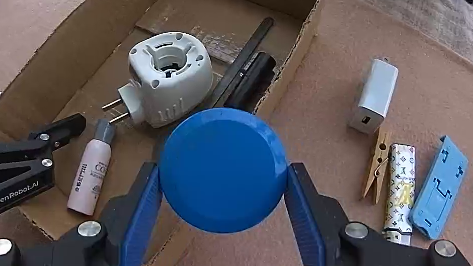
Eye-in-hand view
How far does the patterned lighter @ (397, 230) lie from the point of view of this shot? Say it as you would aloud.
seventeen centimetres
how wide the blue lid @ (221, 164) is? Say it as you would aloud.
five centimetres
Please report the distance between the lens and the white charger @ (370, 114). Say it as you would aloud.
twenty centimetres
